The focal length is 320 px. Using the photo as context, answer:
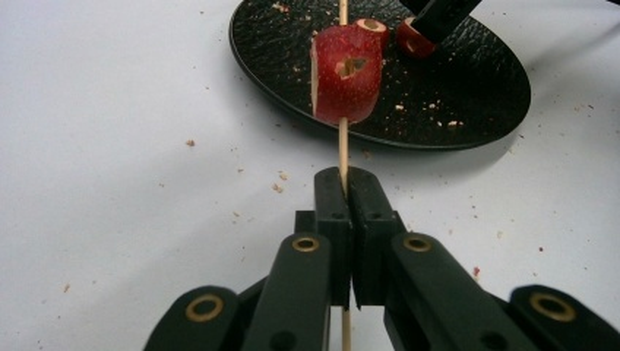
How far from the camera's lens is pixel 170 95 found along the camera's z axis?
19.1 cm

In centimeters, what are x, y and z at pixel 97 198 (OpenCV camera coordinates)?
(-9.6, 1.1, 14.2)

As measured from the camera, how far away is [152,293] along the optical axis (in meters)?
0.121

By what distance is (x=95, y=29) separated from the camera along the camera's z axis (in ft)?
0.727

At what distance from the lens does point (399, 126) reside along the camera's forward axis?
0.583 feet

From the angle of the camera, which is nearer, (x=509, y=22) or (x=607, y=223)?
(x=607, y=223)

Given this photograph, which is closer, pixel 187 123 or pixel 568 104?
pixel 187 123

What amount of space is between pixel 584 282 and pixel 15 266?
0.245m

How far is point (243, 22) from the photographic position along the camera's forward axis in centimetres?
21.3

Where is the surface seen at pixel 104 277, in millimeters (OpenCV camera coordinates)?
(-79, 40, 122)

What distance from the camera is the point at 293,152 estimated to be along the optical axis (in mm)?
175

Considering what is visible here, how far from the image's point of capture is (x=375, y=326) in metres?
0.116

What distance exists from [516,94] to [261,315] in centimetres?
22.6

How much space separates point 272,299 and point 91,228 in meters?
0.116

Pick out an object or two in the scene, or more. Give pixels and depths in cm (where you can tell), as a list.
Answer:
- white counter (110, 146): 16.1 cm
- thin wooden stick (341, 149)

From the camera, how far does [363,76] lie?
82 millimetres

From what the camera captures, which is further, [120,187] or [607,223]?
[607,223]

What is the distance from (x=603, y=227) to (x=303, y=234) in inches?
7.50
